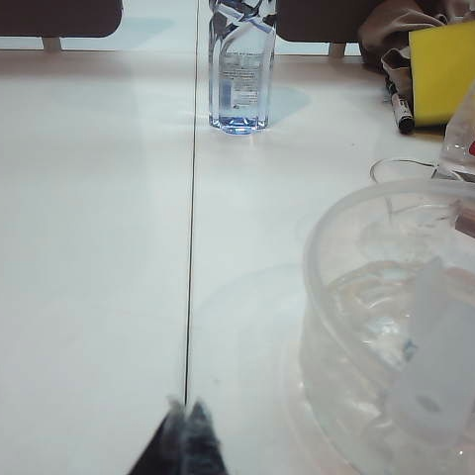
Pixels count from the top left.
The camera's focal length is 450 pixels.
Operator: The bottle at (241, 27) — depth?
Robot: 39.0 cm
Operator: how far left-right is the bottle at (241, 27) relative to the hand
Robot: right: 1.0 cm
